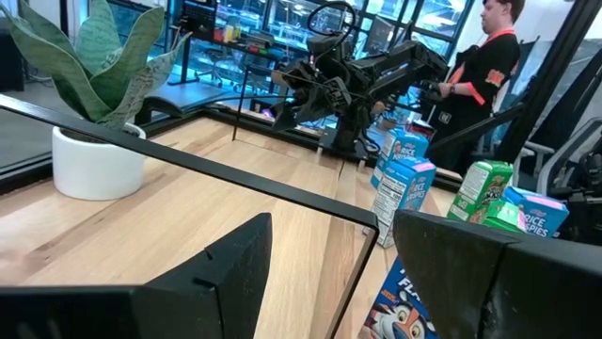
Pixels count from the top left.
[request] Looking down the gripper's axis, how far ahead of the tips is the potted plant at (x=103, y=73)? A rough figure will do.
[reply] 9 inches
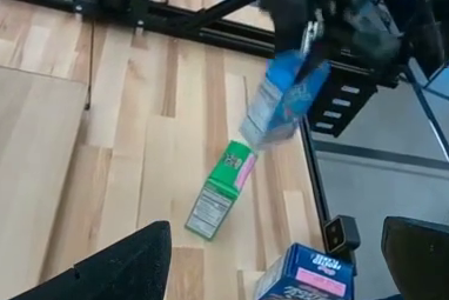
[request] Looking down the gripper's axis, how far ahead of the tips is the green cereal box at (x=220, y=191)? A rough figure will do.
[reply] 12 inches
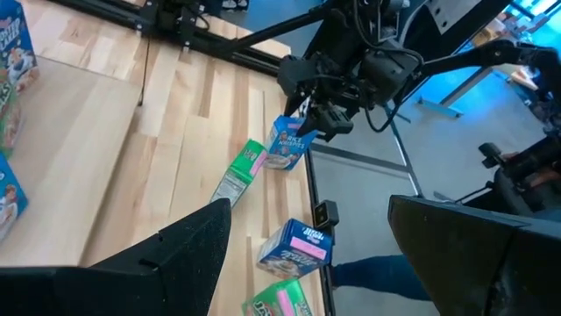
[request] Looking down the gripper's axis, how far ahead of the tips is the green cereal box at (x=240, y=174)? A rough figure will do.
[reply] 11 inches
